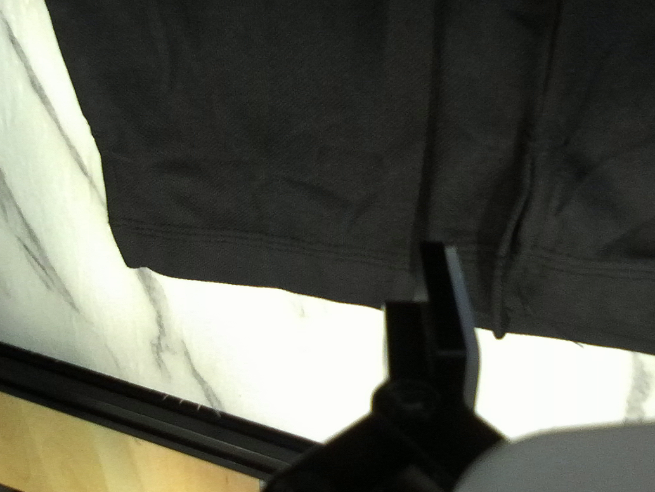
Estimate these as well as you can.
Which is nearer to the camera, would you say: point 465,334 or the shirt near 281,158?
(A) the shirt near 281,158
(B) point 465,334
(B)

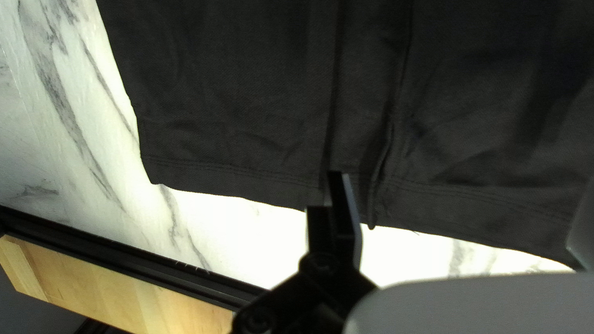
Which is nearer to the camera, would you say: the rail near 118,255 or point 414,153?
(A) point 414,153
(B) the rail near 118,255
(A)

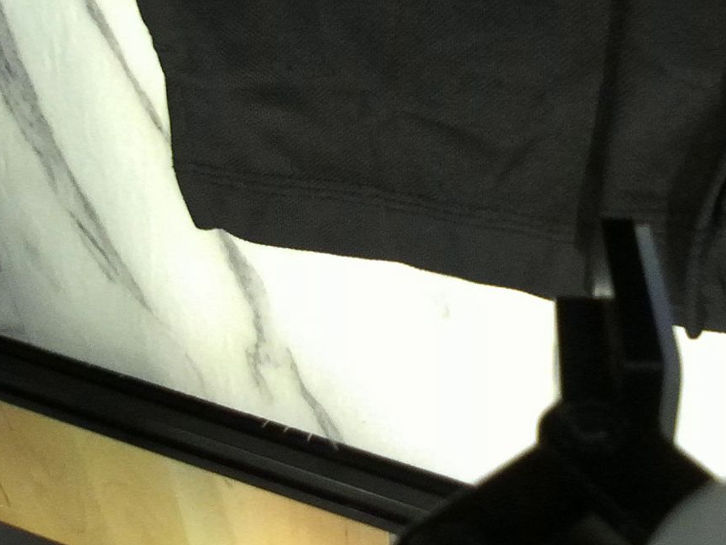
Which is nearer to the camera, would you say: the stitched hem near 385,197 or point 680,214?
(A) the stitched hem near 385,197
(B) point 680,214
(B)

